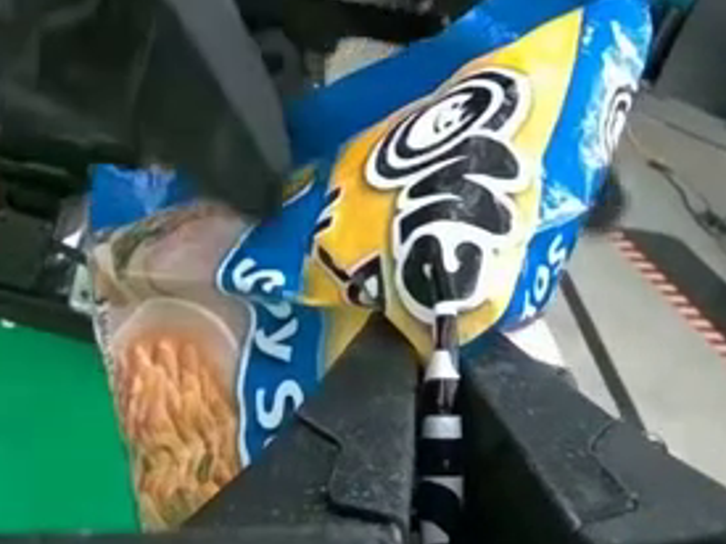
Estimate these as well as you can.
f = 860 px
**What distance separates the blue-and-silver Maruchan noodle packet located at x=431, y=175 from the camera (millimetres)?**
110

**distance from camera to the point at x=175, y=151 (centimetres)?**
12.6

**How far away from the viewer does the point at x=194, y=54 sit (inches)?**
4.8

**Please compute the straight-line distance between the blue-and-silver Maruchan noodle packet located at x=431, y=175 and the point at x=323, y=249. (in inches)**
0.7

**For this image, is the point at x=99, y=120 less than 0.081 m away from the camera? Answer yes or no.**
No

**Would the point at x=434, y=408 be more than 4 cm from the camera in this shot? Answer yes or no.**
Yes

